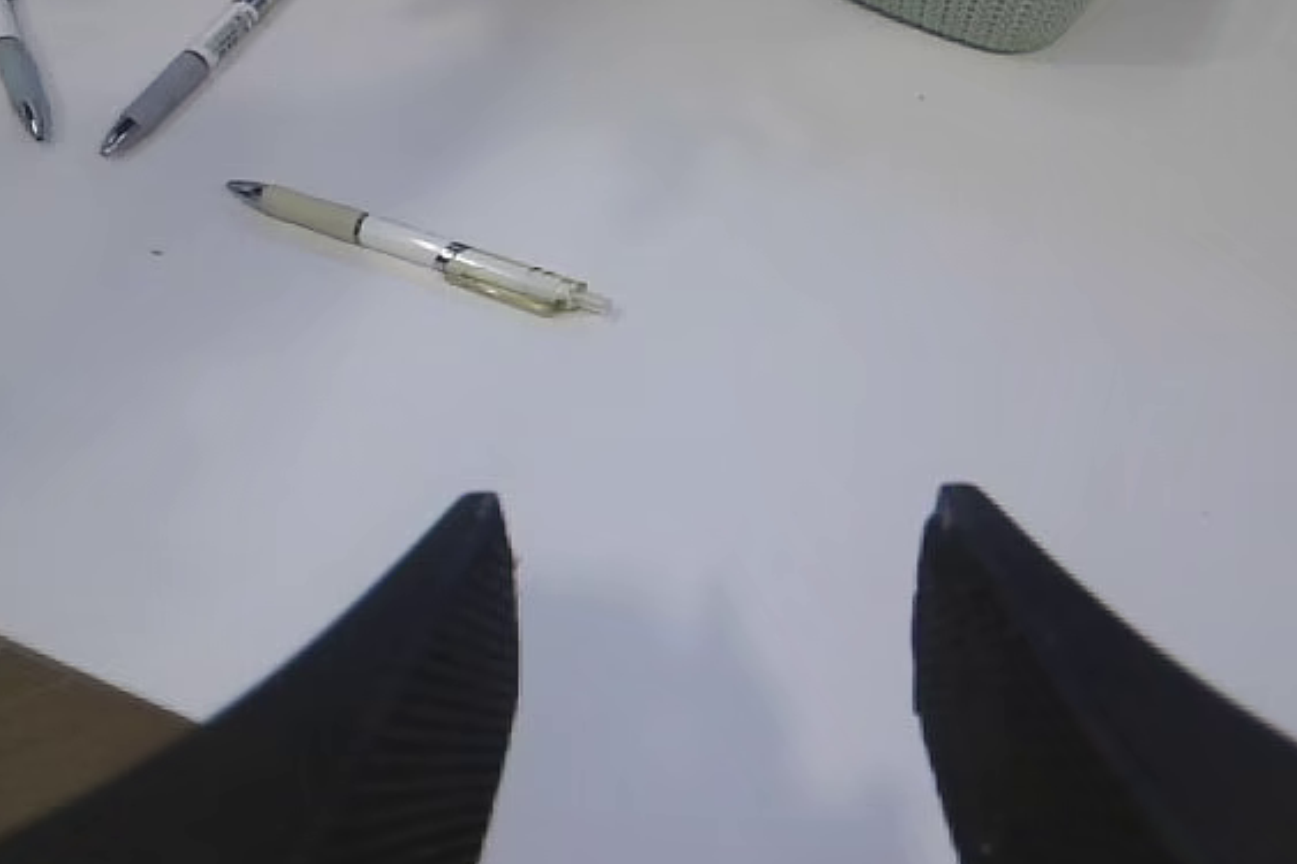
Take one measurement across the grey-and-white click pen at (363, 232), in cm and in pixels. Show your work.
Physical span ≈ 14.8 cm
Edge pixels: (228, 187), (604, 313)
Span in the image = √((604 - 228)² + (313 - 187)²) = 397 px
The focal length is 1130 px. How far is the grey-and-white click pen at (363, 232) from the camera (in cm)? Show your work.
Depth = focal length × physical span / span in the image = 1130 × 14.8 / 397 = 42.1 cm
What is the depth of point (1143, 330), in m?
0.416
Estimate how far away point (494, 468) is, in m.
0.364
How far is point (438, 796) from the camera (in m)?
0.090
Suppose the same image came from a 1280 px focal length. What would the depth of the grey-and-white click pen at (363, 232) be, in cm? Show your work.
Depth = focal length × physical span / span in the image = 1280 × 14.8 / 397 = 47.7 cm
